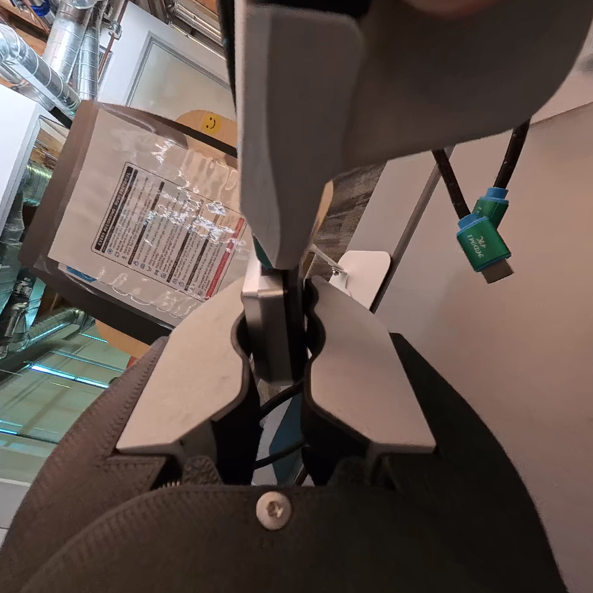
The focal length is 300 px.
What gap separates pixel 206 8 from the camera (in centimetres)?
232.6

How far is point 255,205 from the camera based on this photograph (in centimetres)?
6.6

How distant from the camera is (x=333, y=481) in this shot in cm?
5.7

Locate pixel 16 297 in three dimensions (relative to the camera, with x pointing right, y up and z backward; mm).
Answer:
(-3378, -13, -3420)

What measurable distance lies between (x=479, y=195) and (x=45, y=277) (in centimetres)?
55.7

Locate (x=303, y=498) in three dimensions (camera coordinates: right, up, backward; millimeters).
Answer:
(1, -35, -51)

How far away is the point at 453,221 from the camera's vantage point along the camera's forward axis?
0.352m

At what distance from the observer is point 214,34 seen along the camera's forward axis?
12.533ft

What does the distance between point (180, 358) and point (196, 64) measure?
447.9 centimetres

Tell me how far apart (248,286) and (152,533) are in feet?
0.197

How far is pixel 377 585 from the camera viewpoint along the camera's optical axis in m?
0.042

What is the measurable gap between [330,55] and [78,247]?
0.458 m

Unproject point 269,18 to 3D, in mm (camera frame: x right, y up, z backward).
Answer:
(-3, 34, -37)

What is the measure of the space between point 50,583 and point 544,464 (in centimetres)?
25.1

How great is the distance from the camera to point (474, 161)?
0.361 m

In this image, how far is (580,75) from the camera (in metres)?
0.249

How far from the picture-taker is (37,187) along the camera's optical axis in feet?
10.049

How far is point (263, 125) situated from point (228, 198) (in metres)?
0.363
